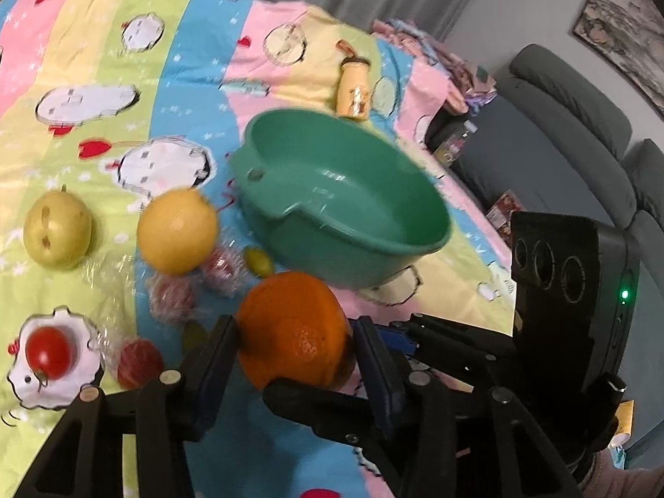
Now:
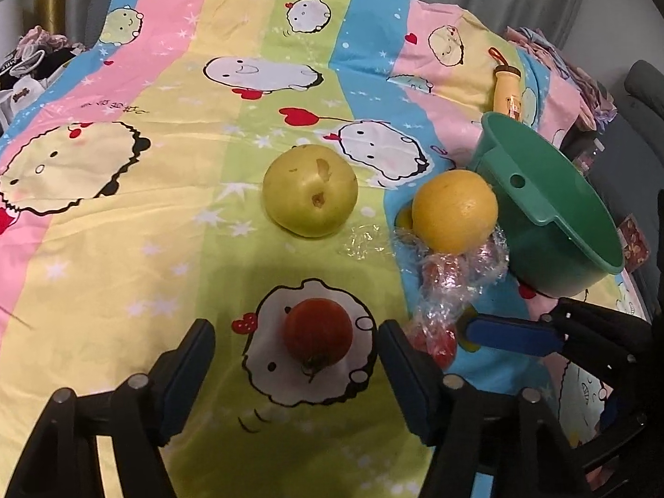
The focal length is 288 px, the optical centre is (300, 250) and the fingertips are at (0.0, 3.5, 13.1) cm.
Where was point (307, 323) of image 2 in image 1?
[32, 348]
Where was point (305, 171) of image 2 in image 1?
[34, 219]
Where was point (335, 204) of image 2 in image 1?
[58, 244]
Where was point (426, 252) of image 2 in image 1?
[157, 272]
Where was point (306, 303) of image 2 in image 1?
[36, 331]
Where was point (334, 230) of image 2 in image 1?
[76, 261]
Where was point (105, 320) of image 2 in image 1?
out of view
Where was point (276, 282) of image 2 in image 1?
[32, 312]
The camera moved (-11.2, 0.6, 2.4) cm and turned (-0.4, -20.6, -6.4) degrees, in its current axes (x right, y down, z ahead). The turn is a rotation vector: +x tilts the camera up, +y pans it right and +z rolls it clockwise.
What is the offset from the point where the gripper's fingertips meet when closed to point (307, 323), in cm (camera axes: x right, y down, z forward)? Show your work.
Same point in image 1: (32, 348)
Lens distortion: too large to triangulate
Depth ≈ 12.3 cm
Right of the camera = (x - centre x) × depth / focal length = (307 - 300) × 12.3 / 288 = 0.3 cm
Down from the camera = (y - centre y) × depth / focal length = (323 - 250) × 12.3 / 288 = 3.1 cm
Offset = (right, down, depth) - fingertips = (0.3, 3.1, 12.3) - (0.0, 3.5, 13.1) = (0.3, -0.4, -0.8) cm
Between the fingers? yes
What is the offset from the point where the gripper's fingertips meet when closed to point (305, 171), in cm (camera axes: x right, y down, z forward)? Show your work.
Same point in image 1: (34, 219)
Lens distortion: too large to triangulate
Depth ≈ 14.6 cm
Right of the camera = (x - centre x) × depth / focal length = (305 - 300) × 14.6 / 288 = 0.3 cm
Down from the camera = (y - centre y) × depth / focal length = (171 - 250) × 14.6 / 288 = -4.0 cm
Offset = (right, down, depth) - fingertips = (0.3, -4.0, 14.6) - (0.0, 3.5, 13.1) = (0.3, -7.5, 1.5) cm
Between the fingers? no
